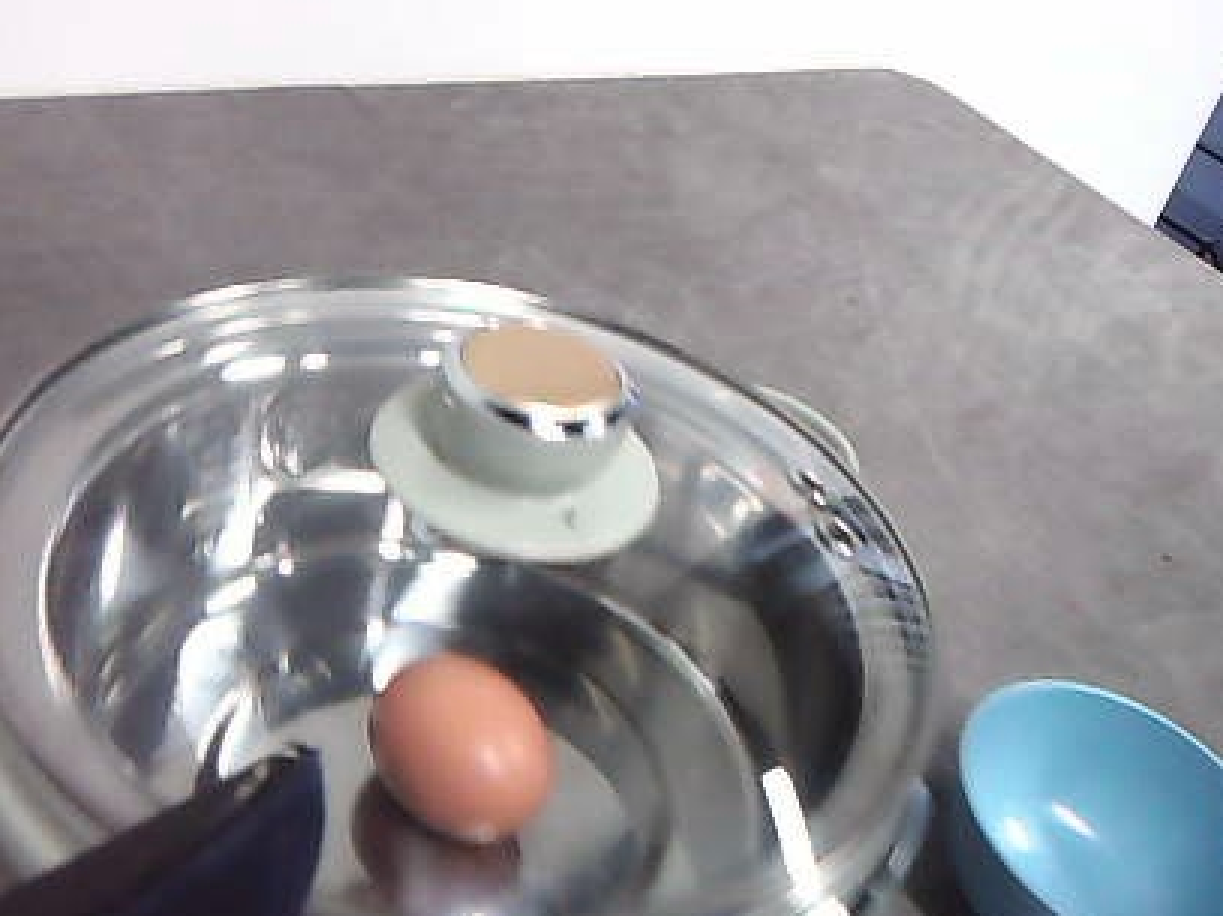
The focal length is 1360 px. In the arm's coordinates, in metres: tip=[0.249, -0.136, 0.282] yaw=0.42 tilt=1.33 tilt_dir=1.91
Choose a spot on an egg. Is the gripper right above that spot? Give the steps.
Egg: pixel (458, 740)
Spot straight below the gripper: below the image
Error right in the image ≈ -0.037 m
Error up in the image ≈ 0.169 m
Image right, in the arm's axes = (cos(yaw), sin(yaw)) = (cos(0.42), sin(0.42)) = (0.913, 0.408)
Image up, in the arm's axes = (-sin(yaw), cos(yaw)) = (-0.408, 0.913)
Move = error right × image right + error up × image up = -0.037 × (0.913, 0.408) + 0.169 × (-0.408, 0.913) = (-0.103, 0.139) m
Goal = tip + move = (0.249, -0.136) + (-0.103, 0.139) = (0.146, 0.003) m
Length of the move = √((-0.103)² + 0.139²) = 0.173 m
Lined up (within 0.02 m)? 0.173 ≥ 0.02, so no
